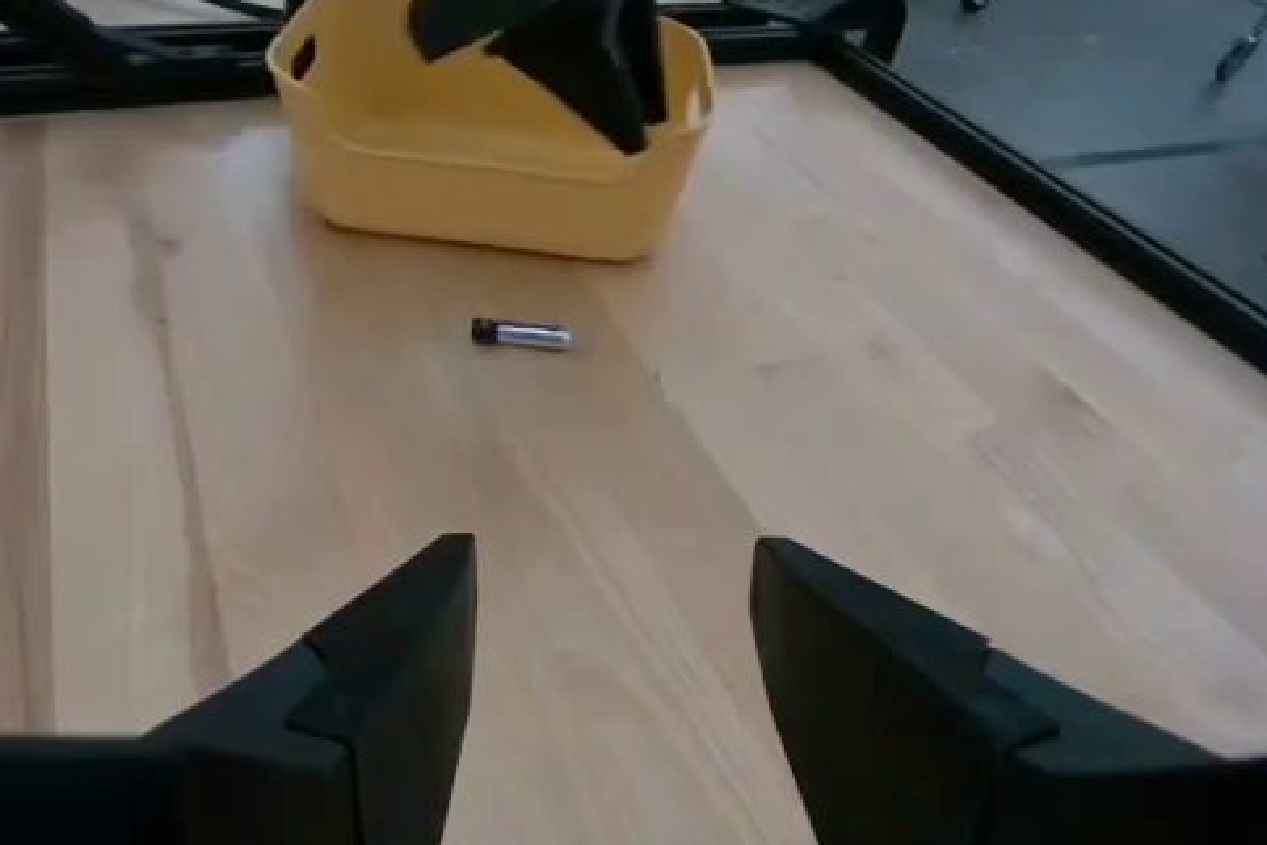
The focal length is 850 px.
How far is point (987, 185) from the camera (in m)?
0.523
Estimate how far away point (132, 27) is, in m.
0.522
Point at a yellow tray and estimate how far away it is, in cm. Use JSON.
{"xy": [486, 140], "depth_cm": 48.3}
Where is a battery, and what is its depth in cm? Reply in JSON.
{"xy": [491, 331], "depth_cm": 36.2}
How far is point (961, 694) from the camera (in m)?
0.065
